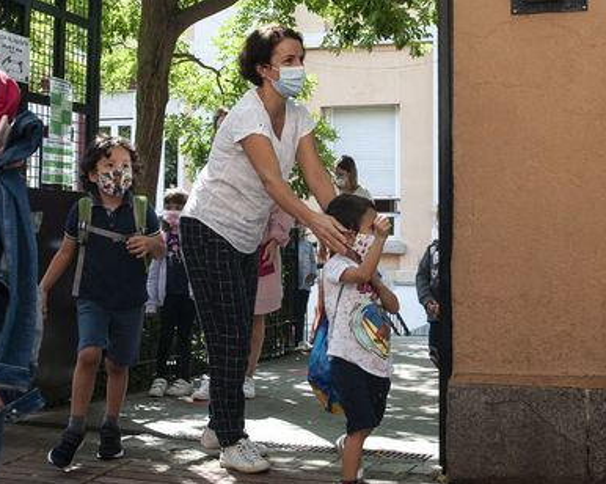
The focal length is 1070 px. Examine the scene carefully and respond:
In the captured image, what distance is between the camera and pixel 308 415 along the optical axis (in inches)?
276

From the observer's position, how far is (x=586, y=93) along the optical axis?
485 centimetres

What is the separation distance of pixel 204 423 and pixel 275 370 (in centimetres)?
307

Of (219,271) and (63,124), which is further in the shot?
(63,124)

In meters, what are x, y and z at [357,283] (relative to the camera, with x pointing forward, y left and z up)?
(4.53, -0.23, -0.18)

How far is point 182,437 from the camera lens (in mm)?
6114

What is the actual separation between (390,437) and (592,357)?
1769mm

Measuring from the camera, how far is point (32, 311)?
131 inches

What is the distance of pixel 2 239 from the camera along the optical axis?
3313 millimetres

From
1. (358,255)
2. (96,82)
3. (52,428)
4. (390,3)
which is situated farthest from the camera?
(390,3)

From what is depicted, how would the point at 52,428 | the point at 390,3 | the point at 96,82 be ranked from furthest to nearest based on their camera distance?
1. the point at 390,3
2. the point at 96,82
3. the point at 52,428

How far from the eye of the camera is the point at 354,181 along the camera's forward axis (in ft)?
28.5

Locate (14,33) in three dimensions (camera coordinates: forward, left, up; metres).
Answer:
(6.51, 1.74, 1.26)

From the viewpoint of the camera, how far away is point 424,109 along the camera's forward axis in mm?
25074

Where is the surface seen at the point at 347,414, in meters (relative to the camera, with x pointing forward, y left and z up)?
(4.52, -0.19, -0.73)

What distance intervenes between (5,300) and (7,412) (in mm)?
349

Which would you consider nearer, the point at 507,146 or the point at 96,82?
the point at 507,146

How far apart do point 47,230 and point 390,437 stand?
241cm

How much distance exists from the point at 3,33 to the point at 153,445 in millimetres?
2577

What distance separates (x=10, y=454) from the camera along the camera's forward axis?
554 cm

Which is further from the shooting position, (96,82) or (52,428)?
(96,82)

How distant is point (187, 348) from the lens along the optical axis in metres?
8.25

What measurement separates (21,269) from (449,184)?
238 centimetres
